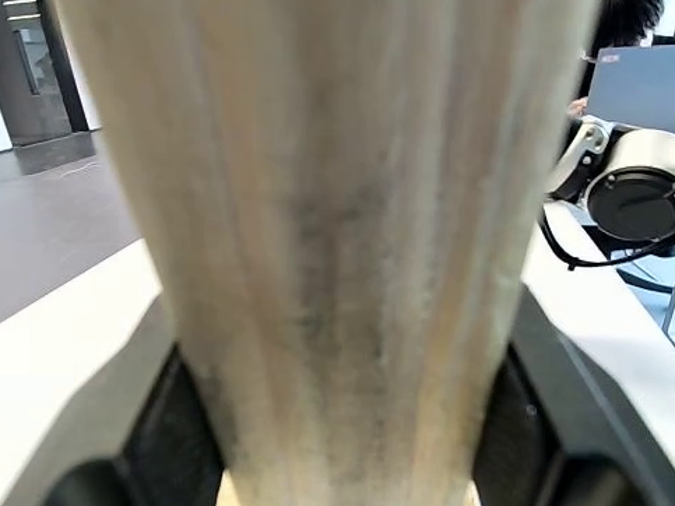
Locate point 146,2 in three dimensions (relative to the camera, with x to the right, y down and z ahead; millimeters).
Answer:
(-20, -26, 42)

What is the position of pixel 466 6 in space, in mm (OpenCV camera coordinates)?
(13, -25, 43)

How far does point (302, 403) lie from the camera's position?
0.062 metres

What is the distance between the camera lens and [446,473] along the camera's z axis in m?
0.069

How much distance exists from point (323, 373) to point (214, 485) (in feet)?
0.100

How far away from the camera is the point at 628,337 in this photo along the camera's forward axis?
43.5cm

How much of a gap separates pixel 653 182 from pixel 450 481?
34.4 cm

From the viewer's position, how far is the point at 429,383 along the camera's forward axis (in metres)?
0.061

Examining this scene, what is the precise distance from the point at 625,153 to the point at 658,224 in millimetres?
60

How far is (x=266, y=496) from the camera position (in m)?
0.073

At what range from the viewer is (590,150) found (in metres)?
0.347

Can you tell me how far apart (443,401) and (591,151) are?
0.357m

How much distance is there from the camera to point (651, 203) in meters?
0.327

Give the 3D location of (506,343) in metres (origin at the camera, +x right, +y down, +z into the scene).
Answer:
(0.024, 0.013, 0.062)

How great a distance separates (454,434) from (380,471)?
1.4cm

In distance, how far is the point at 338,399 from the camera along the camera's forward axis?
0.201 ft

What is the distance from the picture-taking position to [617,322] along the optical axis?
461 millimetres
